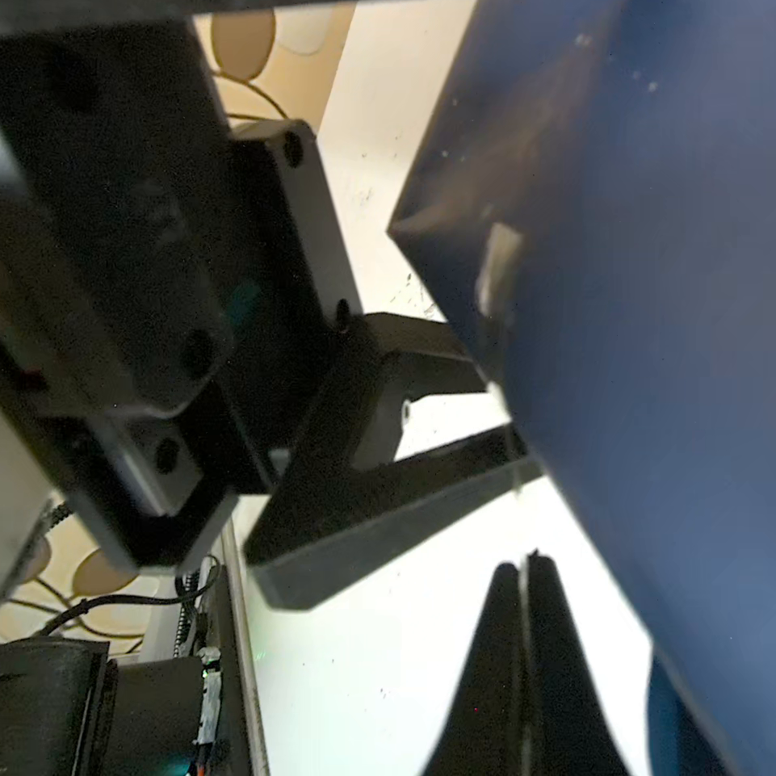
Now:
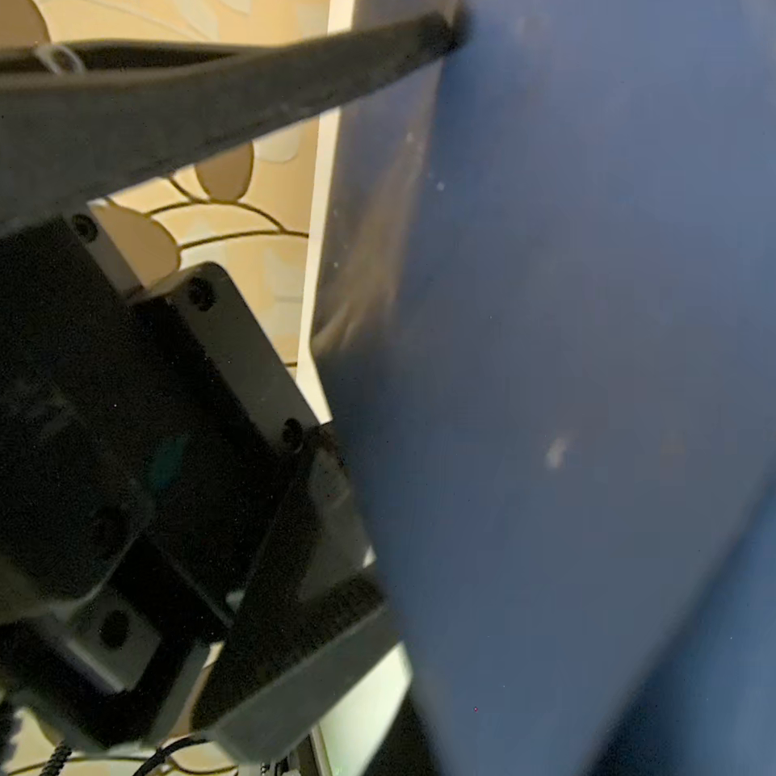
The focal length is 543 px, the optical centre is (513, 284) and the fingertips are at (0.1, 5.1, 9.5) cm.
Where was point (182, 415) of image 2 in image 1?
[250, 266]
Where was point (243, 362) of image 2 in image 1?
[313, 230]
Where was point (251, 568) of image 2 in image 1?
[297, 430]
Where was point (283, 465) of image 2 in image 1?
[330, 342]
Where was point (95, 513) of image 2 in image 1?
[189, 334]
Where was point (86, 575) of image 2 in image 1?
[177, 390]
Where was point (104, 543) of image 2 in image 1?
[193, 364]
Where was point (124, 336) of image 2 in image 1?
[221, 169]
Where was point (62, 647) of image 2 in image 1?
[117, 460]
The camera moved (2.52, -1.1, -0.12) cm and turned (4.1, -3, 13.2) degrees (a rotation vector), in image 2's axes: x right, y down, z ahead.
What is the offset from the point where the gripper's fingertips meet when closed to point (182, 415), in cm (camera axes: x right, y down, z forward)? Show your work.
Same point in image 1: (250, 266)
Lens distortion: small
Without the rotation = (250, 266) rotated by (-4.1, 3, -13.2) degrees = (290, 361)
Shift in x = 290 - 182 = 108 px
Pixels from centre = 290 - 513 = -223 px
Depth = (focal length · move right - pixels from centre · move ahead) / shift = (543 · 2.52 - (-223) · (-0.12)) / 108 = (1368.36 - 26.76) / 108 = 1341.6 / 108 = 12.4 cm
Right of the camera ≈ -7.6 cm
Down from the camera ≈ 2.8 cm
Offset = (right, down, depth) - fingertips = (-7.6, 2.8, 12.4) - (0.1, 5.1, 9.5) = (-7.7, -2.3, 2.9) cm
Would closing now pinch that exact spot? no
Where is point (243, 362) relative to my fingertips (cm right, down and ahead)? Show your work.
Same point in image 1: (313, 230)
Lens distortion: small
Without the rotation = (313, 230) rotated by (-4.1, 3, -13.2) degrees = (342, 312)
Shift in x = 342 - 243 = 99 px
Pixels from centre = 342 - 513 = -171 px
Depth = (focal length · move right - pixels from centre · move ahead) / shift = (543 · 2.52 - (-171) · (-0.12)) / 99 = (1368.36 - 20.52) / 99 = 1347.84 / 99 = 13.6 cm
Right of the camera ≈ -6.8 cm
Down from the camera ≈ 1.8 cm
Offset = (right, down, depth) - fingertips = (-6.8, 1.8, 13.6) - (0.1, 5.1, 9.5) = (-6.9, -3.3, 4.1) cm
Would closing now pinch that exact spot? no
